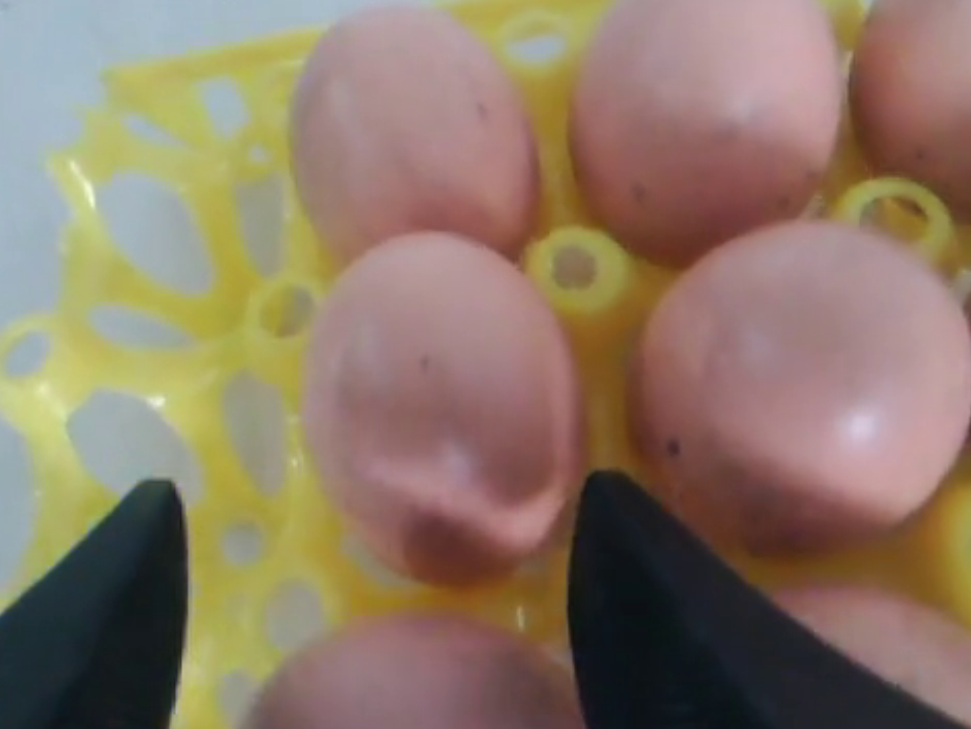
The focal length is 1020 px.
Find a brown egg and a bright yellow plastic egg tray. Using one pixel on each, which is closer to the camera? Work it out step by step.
Brown egg: pixel (441, 409), depth: about 13.3 cm
Bright yellow plastic egg tray: pixel (294, 556), depth: about 16.2 cm
Depths: 13.3 < 16.2
Closer: brown egg
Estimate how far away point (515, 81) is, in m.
0.17
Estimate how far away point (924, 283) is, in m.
0.13
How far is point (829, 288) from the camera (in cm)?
12.7
